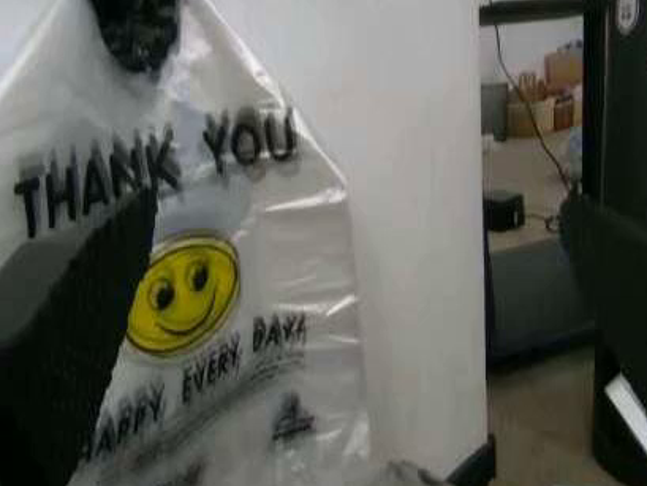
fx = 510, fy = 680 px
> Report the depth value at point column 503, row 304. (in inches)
Point column 503, row 304 sits about 48.3 in away.
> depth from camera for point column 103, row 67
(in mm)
Close to 374 mm.
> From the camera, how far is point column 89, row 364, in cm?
9.3 cm.
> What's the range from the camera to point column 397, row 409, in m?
0.678 m, roughly.
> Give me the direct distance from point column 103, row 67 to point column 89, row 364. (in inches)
Best guess: 12.9 in.
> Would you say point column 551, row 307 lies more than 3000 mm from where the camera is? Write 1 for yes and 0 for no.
0
